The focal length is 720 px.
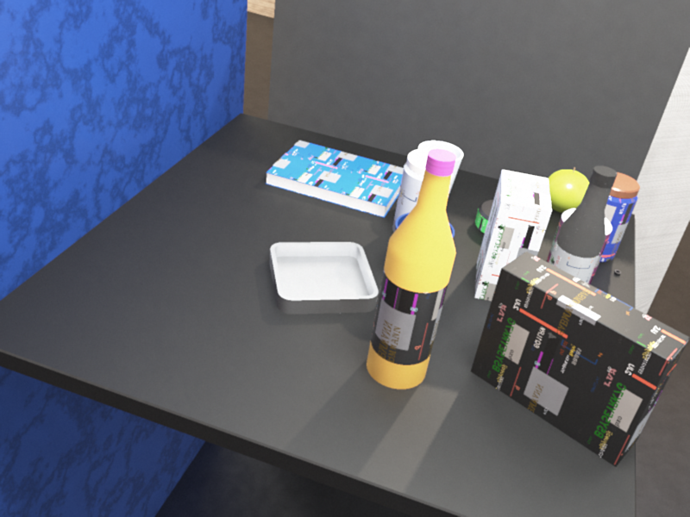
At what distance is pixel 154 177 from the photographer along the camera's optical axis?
1225mm

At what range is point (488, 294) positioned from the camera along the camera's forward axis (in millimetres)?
1047

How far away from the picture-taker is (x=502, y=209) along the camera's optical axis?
968 mm

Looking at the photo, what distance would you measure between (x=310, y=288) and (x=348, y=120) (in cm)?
71.7

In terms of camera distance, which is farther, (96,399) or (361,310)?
(361,310)

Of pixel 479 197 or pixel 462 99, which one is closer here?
pixel 479 197

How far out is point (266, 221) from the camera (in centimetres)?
115.9

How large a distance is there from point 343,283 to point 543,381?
0.325m

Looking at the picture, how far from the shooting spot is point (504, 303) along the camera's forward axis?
843 mm

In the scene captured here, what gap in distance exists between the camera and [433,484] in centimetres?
76.8

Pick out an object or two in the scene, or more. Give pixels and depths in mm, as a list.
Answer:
- book (337, 177): 1263 mm
- tray (322, 277): 1046 mm
- bottle (414, 282): 789 mm

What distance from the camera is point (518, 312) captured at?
0.834 m

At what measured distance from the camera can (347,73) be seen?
1584mm

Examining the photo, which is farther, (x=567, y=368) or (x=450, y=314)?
(x=450, y=314)

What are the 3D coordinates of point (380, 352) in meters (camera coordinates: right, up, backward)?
(0.043, -0.114, -0.863)

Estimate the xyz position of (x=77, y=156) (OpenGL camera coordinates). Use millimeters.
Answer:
(-373, 142, -998)

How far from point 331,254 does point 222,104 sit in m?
0.479

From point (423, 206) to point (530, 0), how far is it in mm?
811
